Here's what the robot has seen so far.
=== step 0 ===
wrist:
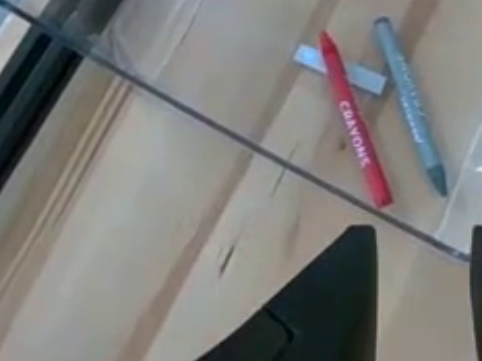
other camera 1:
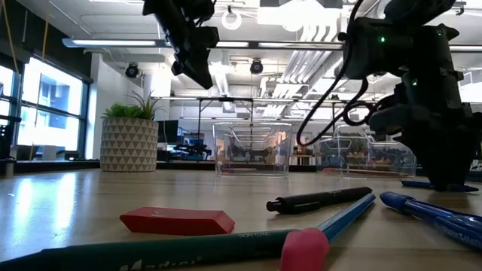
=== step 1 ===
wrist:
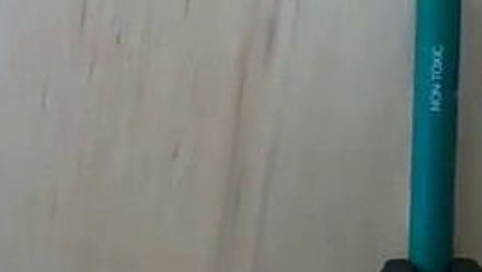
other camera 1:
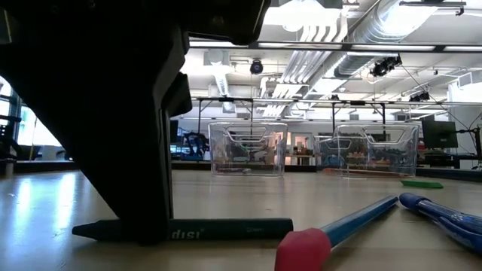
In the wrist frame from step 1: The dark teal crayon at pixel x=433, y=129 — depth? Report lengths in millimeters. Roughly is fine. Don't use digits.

Ninety-three millimetres.

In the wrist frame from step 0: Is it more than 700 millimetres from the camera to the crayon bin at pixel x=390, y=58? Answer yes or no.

No.

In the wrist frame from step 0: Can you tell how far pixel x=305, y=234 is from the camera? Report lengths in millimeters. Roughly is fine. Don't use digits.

Three hundred five millimetres.

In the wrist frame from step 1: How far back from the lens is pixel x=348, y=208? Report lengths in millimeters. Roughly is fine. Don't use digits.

One hundred two millimetres.

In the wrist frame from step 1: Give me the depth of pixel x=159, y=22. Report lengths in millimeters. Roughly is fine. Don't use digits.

One hundred seven millimetres.

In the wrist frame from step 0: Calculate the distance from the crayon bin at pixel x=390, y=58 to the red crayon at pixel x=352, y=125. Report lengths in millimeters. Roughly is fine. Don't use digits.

Thirty-seven millimetres.

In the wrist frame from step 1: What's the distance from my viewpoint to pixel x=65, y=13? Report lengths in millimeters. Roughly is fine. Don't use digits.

One hundred ten millimetres.

